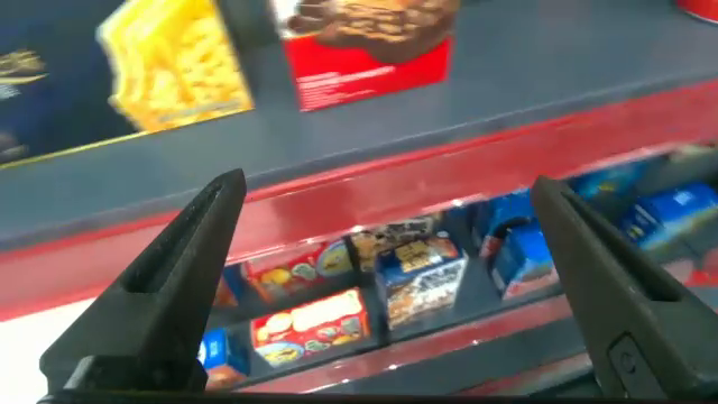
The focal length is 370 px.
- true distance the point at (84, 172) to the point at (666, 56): 38 centimetres
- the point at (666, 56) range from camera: 24 centimetres
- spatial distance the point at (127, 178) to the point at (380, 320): 41 centimetres
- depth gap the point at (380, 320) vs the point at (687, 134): 29 centimetres
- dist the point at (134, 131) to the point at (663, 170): 59 centimetres
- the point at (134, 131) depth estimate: 23 centimetres
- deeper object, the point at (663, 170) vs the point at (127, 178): The point at (663, 170)
